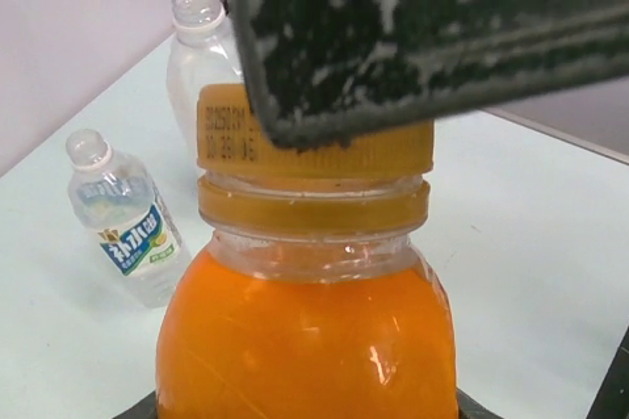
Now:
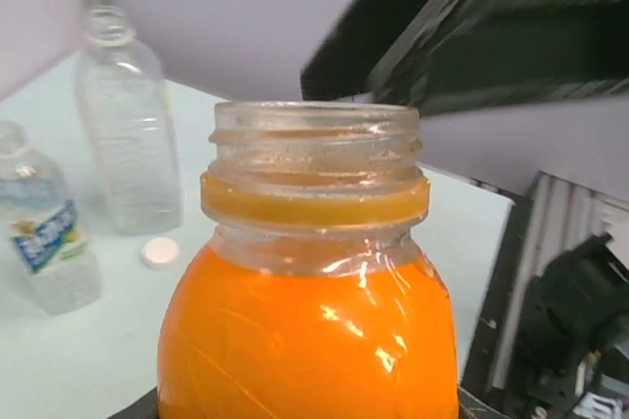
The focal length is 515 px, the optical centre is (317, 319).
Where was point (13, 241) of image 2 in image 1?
[102, 246]
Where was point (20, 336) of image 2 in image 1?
[118, 329]
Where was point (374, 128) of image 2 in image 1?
moved
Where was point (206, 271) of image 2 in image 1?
moved
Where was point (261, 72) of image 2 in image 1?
hidden
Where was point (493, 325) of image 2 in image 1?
out of view
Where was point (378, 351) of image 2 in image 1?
moved
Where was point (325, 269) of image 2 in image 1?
moved
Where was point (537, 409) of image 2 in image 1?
out of view
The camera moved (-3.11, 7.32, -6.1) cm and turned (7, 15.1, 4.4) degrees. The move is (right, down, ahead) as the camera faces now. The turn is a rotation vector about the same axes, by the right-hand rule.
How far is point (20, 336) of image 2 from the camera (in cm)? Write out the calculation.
Same point in image 1: (118, 329)
Lens distortion: small
Corrected for the turn = (118, 329) rotated by (-7, -15.1, -4.4) degrees = (-60, 423)
Disparity in y = 423 - 336 = 87 px
Pixels from centre = 423 - 319 = 104 px
Depth = (focal length * move down - pixels from centre * move ahead) / disparity = (515 * 7.32 - 104 * (-6.1)) / 87 = (3769.8 - (-634.4)) / 87 = 4404.2 / 87 = 50.6 cm
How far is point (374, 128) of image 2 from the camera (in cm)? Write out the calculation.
Same point in image 1: it moved, so can't triangulate
Estimated depth: about 8.2 cm
